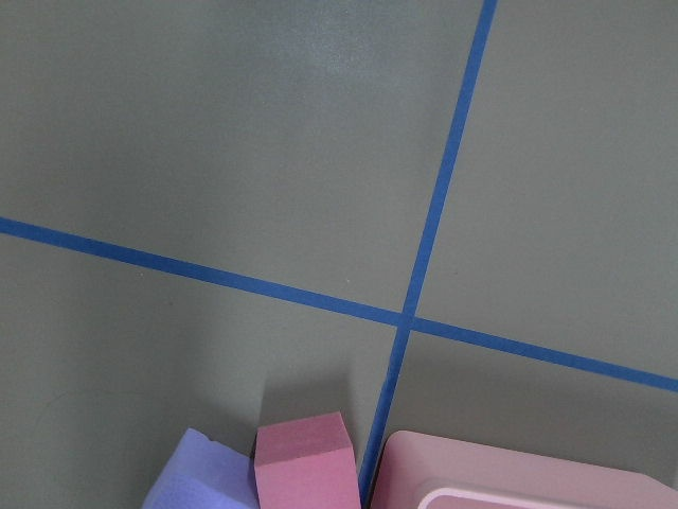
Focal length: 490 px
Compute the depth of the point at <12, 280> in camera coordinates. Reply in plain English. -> Along the camera's viewing axis, the point at <12, 280> is 12.4 inches out.
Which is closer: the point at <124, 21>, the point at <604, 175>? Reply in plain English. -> Of the point at <124, 21> and the point at <604, 175>, nearest the camera position is the point at <124, 21>.
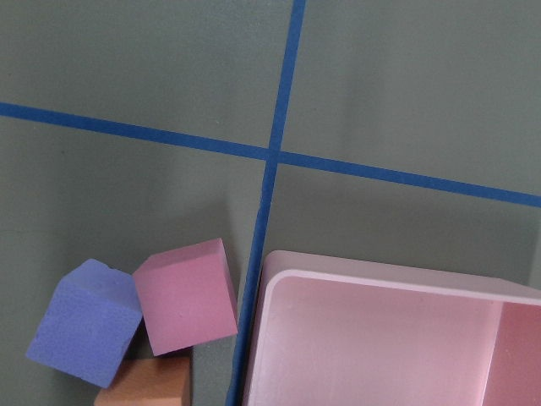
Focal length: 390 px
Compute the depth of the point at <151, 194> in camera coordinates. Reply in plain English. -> Along the camera's viewing axis, the point at <151, 194> is 12.3 inches out.
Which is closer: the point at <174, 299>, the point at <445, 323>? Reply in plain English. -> Of the point at <174, 299> and the point at <445, 323>, nearest the camera position is the point at <174, 299>.
